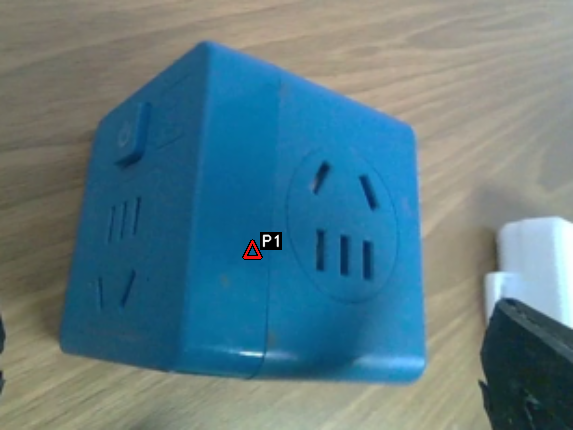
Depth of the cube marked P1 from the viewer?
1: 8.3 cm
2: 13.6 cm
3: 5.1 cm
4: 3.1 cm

1

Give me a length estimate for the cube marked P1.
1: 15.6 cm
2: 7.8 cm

2

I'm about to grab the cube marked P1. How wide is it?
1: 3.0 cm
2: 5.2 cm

2

